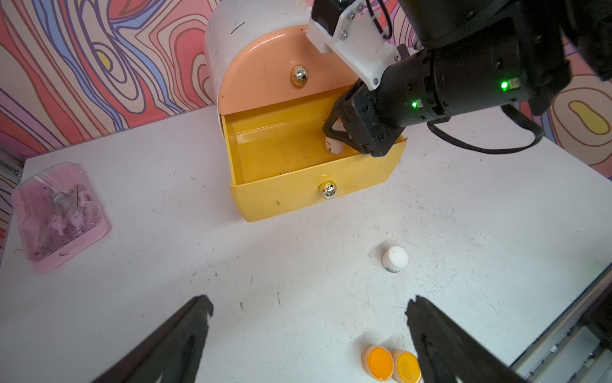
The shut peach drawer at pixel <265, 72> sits 0.262 m from the camera.
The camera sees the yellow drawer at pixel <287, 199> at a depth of 0.272 m.
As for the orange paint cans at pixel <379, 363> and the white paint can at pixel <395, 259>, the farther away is the white paint can.
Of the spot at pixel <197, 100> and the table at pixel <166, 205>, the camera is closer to the table at pixel <166, 205>.
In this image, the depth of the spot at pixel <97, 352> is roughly 0.289 m.
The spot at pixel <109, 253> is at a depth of 0.358 m.
